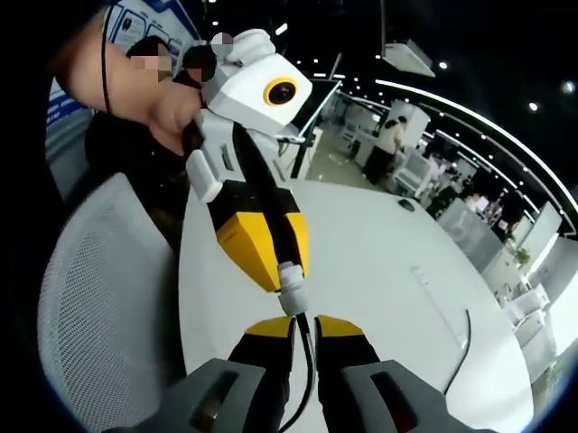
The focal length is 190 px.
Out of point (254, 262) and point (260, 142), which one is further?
point (260, 142)

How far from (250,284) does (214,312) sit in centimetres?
8.1

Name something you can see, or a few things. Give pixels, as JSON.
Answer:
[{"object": "thin black cable", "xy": [309, 356]}, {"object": "small grey-white cable gland", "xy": [292, 281]}]

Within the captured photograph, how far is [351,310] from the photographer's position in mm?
323

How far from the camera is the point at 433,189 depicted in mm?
2672

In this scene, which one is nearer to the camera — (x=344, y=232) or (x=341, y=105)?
(x=344, y=232)

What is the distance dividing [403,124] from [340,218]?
334.6cm

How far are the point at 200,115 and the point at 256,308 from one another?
0.880ft

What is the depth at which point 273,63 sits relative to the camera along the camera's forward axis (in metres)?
0.096

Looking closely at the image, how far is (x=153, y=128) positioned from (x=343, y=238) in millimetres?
466

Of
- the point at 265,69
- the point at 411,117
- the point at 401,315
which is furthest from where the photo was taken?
the point at 411,117

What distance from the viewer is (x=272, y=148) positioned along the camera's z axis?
16.4cm

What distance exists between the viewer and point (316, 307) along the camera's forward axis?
309 millimetres

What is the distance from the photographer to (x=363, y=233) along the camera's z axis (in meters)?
0.543

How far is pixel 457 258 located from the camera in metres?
0.661

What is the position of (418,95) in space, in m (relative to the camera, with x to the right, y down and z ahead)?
(2.955, -3.141, 3.162)

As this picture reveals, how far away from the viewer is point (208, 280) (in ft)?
0.928

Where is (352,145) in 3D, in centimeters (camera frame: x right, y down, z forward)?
(131.6, -186.1, 415.9)
